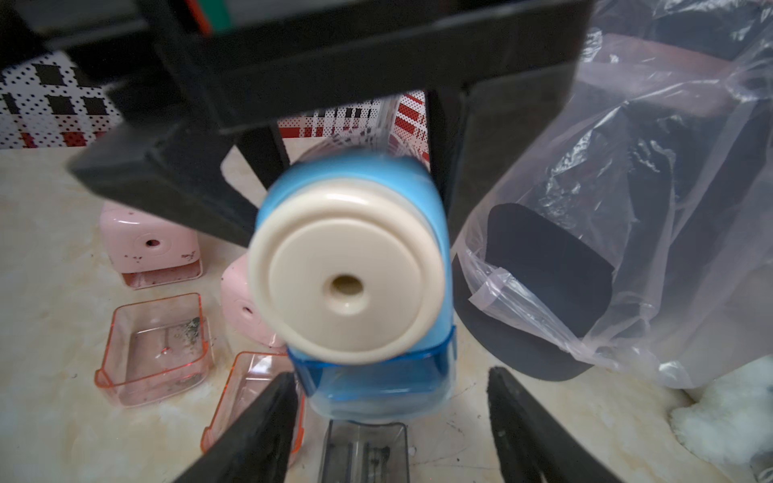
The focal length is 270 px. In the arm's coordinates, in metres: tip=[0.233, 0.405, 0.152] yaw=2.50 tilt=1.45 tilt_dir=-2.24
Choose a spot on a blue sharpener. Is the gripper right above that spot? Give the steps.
Blue sharpener: pixel (351, 272)
Going straight down, the gripper lands at: (391, 392)
Offset right in the image ≈ -0.023 m
Offset up in the image ≈ -0.004 m
Image right, in the arm's axes = (cos(yaw), sin(yaw)) = (cos(2.50), sin(2.50)) = (-0.801, 0.598)
Image up, in the arm's axes = (-sin(yaw), cos(yaw)) = (-0.598, -0.801)
Move = offset right · image right + offset up · image up = -0.023 · (-0.801, 0.598) + (-0.004) · (-0.598, -0.801) = (0.021, -0.011) m
Goal = tip + move = (0.233, 0.405) + (0.021, -0.011) = (0.254, 0.394) m
Length of the move = √(0.021² + (-0.011)²) = 0.024 m
Lined up (within 0.02 m)? 0.024 ≥ 0.02, so no
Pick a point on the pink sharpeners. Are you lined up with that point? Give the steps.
Pink sharpeners: pixel (150, 242)
Going straight down, the gripper lands at: (391, 392)
Offset right in the image ≈ -0.174 m
Offset up in the image ≈ 0.120 m
Image right, in the arm's axes = (cos(yaw), sin(yaw)) = (cos(2.50), sin(2.50)) = (-0.801, 0.598)
Image up, in the arm's axes = (-sin(yaw), cos(yaw)) = (-0.598, -0.801)
Move = offset right · image right + offset up · image up = -0.174 · (-0.801, 0.598) + 0.120 · (-0.598, -0.801) = (0.068, -0.200) m
Goal = tip + move = (0.233, 0.405) + (0.068, -0.200) = (0.301, 0.205) m
Length of the move = √(0.068² + (-0.200)²) = 0.211 m
Lined up (within 0.02 m)? 0.211 ≥ 0.02, so no
